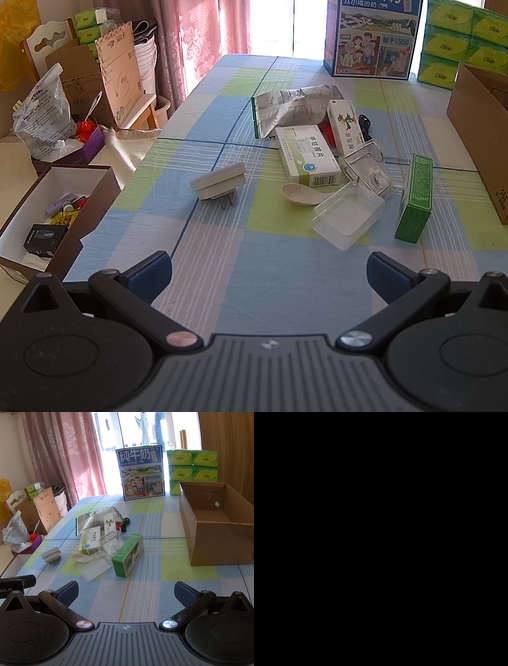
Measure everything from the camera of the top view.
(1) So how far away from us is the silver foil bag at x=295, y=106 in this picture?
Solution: roughly 473 millimeters
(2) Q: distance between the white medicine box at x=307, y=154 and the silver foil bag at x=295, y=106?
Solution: roughly 106 millimeters
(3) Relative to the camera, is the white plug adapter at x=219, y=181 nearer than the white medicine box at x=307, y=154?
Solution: yes
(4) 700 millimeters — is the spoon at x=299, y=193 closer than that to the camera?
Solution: yes
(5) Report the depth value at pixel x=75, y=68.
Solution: roughly 933 millimeters
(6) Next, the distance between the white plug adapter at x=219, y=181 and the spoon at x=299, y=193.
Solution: roughly 105 millimeters
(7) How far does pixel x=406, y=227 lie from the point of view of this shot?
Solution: roughly 315 millimeters
